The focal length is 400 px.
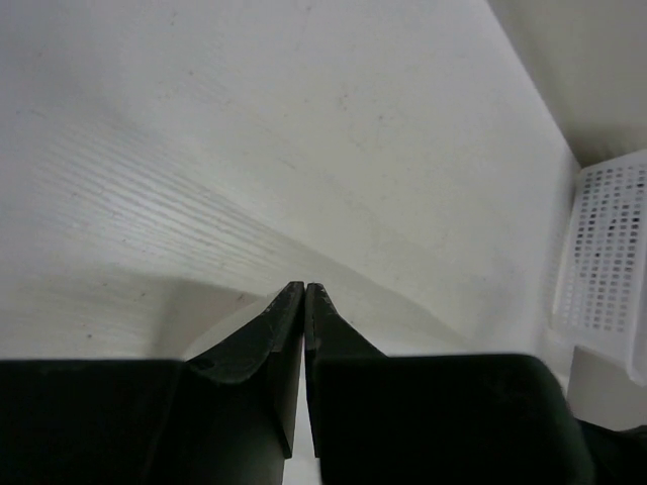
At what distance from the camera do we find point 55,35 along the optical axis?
0.530 feet

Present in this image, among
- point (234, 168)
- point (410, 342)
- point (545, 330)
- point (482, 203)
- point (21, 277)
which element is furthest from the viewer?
point (545, 330)

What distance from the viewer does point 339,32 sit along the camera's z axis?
26.8 cm

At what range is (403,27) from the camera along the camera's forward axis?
31.5 cm

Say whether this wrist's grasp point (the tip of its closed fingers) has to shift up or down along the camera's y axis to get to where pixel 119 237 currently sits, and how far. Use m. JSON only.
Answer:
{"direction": "up", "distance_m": 0.021}

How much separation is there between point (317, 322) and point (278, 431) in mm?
39

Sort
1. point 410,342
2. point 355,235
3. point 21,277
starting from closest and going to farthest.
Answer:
point 21,277 → point 355,235 → point 410,342

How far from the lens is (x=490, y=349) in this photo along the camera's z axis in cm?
46.3

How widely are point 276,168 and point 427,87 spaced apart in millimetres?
182

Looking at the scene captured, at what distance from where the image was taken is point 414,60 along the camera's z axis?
0.33 metres

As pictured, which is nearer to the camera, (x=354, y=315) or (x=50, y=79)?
(x=50, y=79)

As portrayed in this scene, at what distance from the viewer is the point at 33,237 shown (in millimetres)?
161

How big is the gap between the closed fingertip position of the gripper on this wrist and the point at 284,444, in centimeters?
7.8

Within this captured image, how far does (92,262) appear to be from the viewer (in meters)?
0.18

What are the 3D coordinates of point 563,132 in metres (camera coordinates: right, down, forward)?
(0.379, -0.177, 0.597)

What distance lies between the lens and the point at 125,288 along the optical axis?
0.19 metres

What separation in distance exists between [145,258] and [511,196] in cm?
43.1

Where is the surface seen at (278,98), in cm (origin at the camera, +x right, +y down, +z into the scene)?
(-2.3, -9.1, 23.8)

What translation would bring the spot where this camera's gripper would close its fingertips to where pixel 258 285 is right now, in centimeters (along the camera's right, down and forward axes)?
(-3.0, 0.6, 8.7)

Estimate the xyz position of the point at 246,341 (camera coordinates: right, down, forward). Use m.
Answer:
(-0.016, 0.021, 0.090)

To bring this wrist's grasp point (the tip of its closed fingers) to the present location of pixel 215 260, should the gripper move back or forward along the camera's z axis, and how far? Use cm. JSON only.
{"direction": "forward", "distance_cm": 6.8}

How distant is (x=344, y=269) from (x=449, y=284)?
0.496ft

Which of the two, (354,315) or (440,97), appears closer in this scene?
(354,315)

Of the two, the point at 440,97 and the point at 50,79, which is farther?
the point at 440,97

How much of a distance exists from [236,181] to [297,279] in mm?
75

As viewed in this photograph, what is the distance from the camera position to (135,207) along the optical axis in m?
0.19

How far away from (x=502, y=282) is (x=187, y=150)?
1.340 ft
